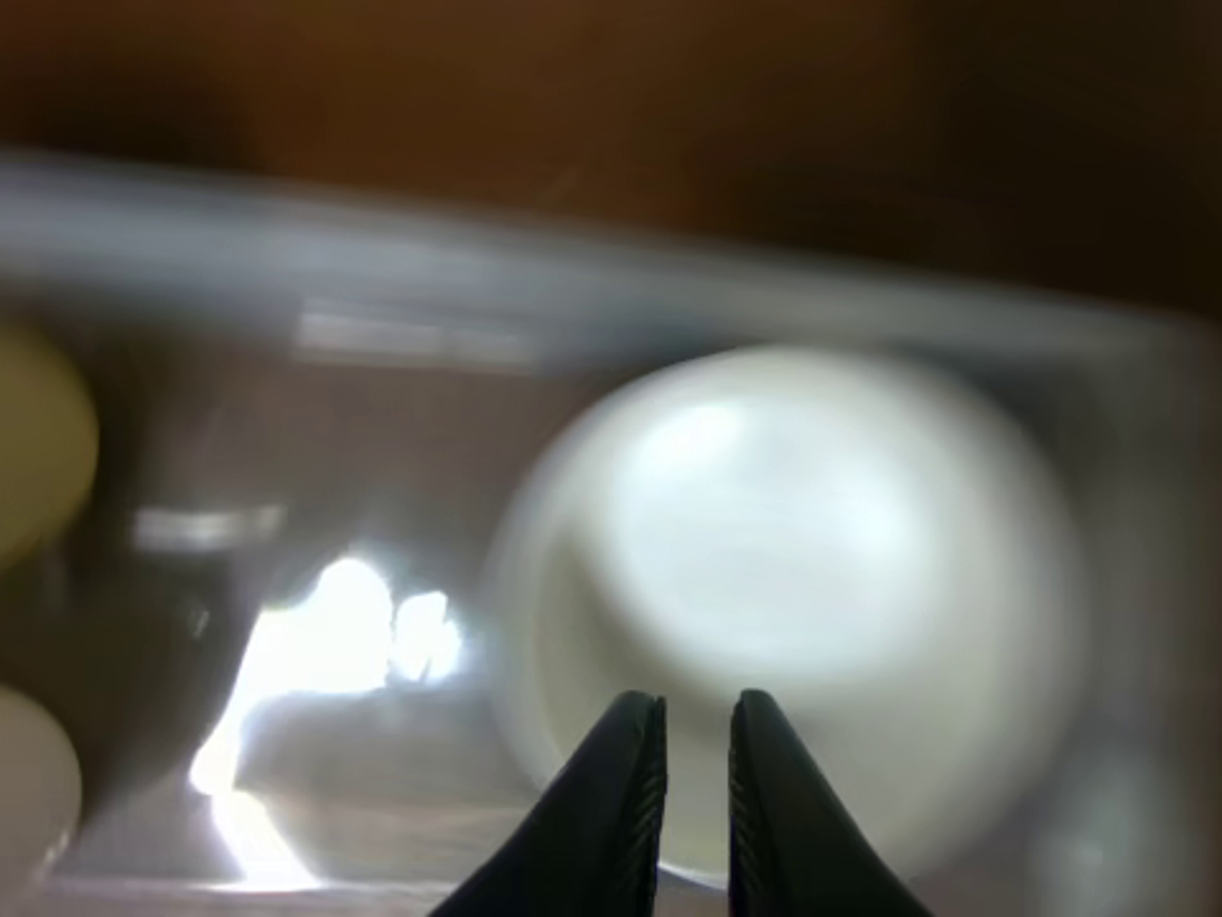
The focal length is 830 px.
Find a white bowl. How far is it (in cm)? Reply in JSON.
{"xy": [787, 531], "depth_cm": 21.3}
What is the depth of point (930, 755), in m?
0.220
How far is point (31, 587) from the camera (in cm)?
22.4
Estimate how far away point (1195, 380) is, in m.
0.260
